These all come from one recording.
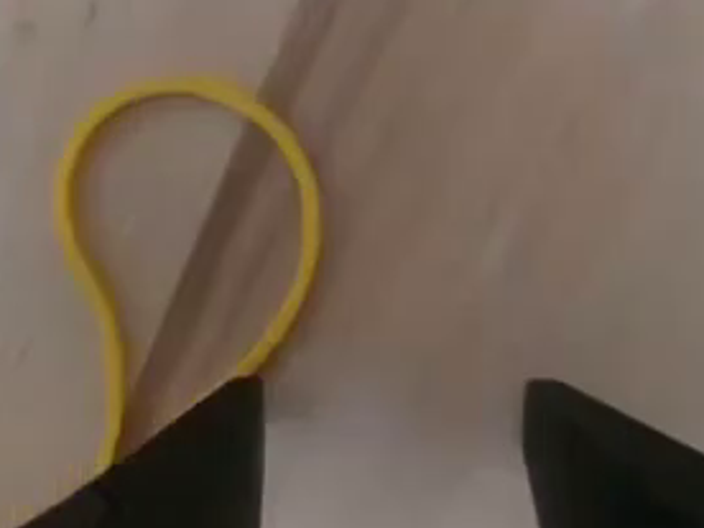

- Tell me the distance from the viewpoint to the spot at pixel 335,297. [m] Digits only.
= 0.109
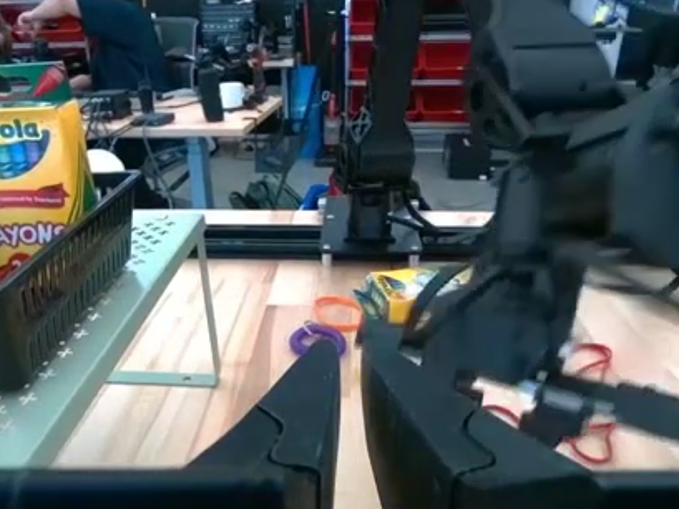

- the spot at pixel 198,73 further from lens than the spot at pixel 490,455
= Yes.
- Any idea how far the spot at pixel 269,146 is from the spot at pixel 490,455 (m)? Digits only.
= 2.347
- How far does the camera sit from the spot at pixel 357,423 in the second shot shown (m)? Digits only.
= 0.408
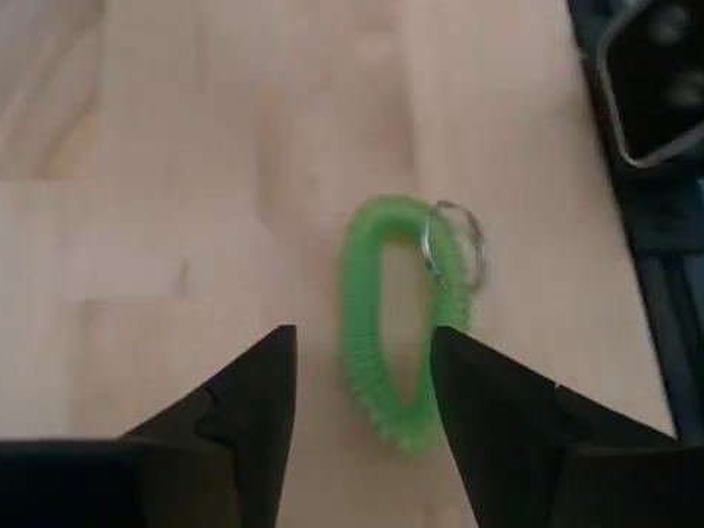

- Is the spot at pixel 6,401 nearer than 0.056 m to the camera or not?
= No.
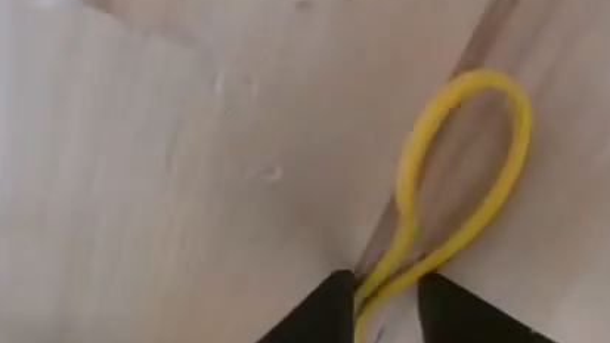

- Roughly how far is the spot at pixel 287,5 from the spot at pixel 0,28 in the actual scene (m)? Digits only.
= 0.055
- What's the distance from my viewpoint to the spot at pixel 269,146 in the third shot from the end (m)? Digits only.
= 2.334
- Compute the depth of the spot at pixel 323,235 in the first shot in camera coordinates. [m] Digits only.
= 0.107
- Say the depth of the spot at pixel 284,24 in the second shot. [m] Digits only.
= 3.612
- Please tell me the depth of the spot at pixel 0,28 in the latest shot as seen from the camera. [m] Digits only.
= 0.096
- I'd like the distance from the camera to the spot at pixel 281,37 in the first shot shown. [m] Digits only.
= 0.102
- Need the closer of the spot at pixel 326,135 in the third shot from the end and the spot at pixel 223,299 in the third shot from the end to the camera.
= spot at pixel 223,299 in the third shot from the end
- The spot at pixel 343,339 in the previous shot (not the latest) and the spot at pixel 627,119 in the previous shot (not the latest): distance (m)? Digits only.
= 0.097
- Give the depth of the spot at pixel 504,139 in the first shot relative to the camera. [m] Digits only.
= 0.103
